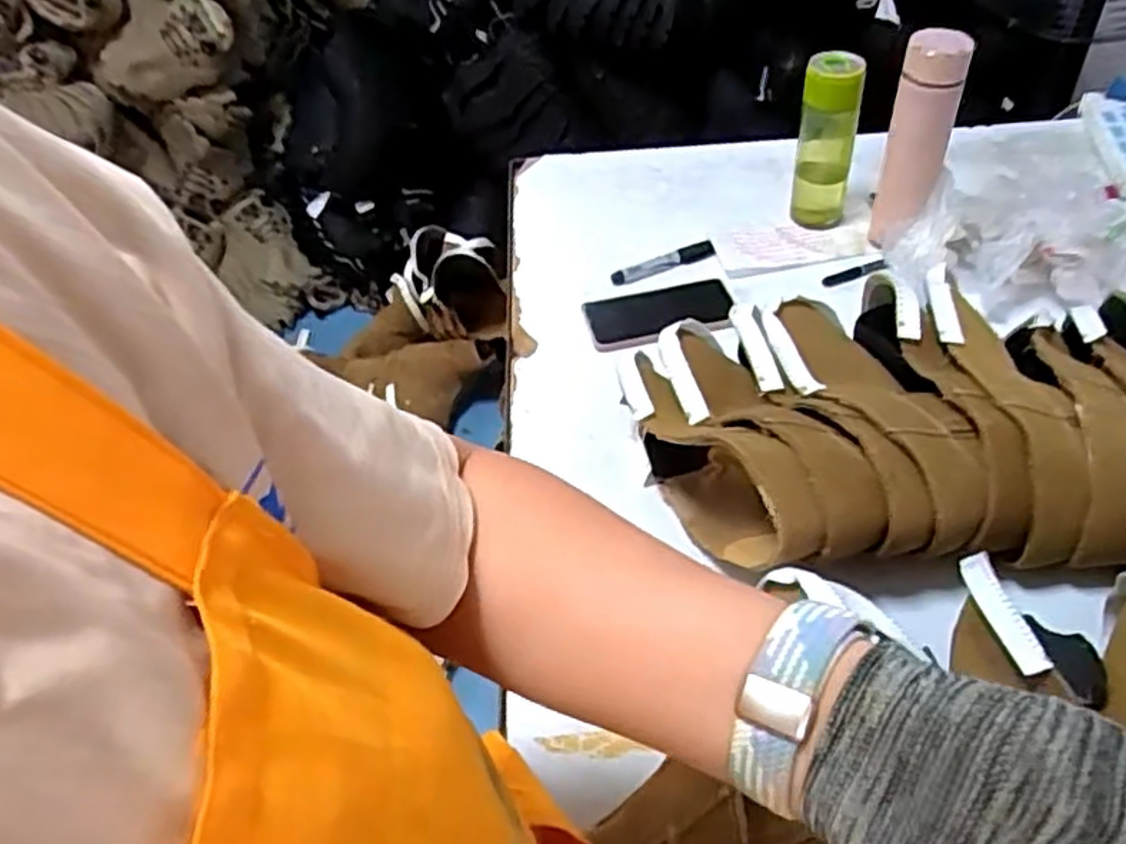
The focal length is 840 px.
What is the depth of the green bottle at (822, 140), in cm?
99.7
